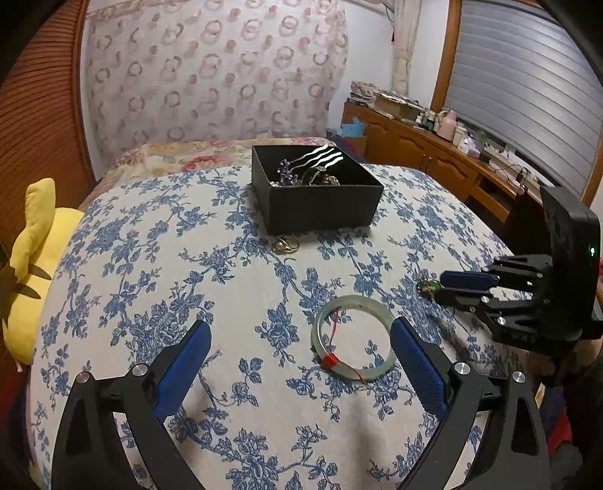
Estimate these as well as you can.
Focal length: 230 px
[request] Can you measure the spot at (342, 94) to the spot at (385, 302)? Answer in metres.
[reply] 2.38 meters
[request] how far away is the spot at (345, 259) from the camera in this shot
Answer in metres.
[reply] 0.23 meters
[request] distance the spot at (345, 259) and the spot at (231, 73)
Answer in metres.
[reply] 2.02 meters
